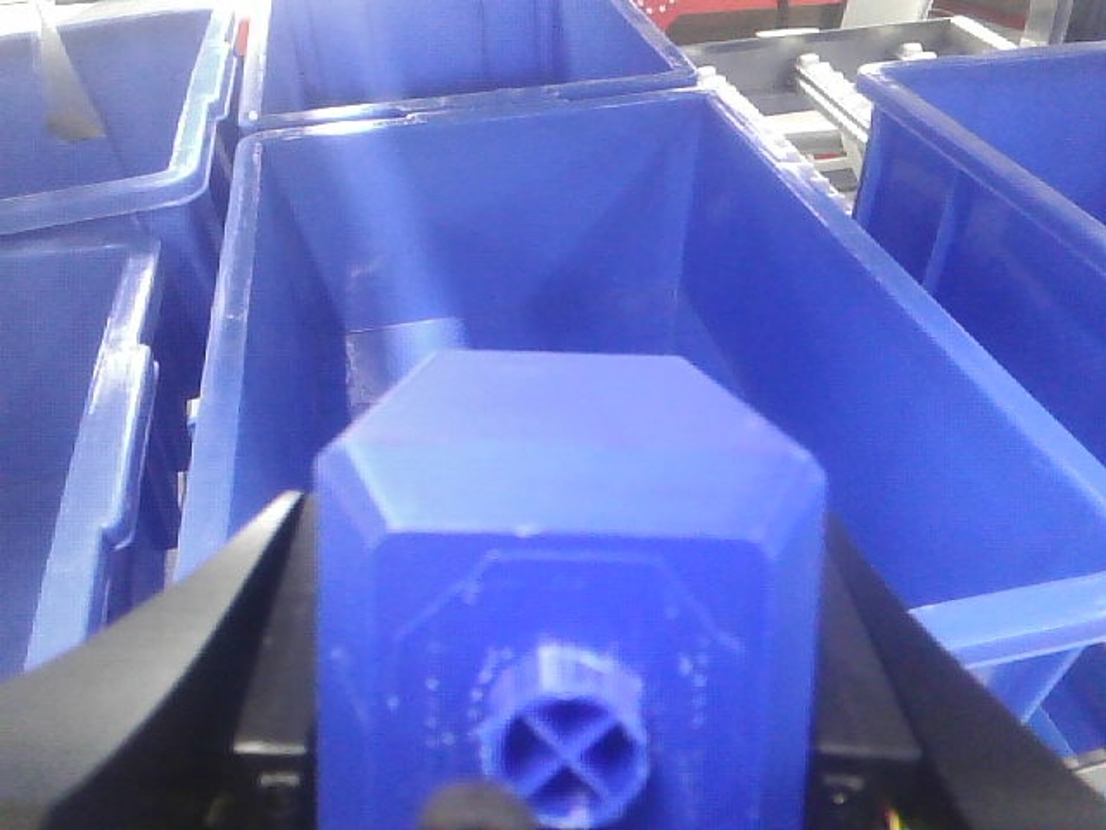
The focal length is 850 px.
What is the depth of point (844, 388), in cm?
48.5
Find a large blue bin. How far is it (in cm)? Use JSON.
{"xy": [324, 59], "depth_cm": 101.8}
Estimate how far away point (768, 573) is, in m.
0.067
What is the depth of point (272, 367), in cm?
46.1
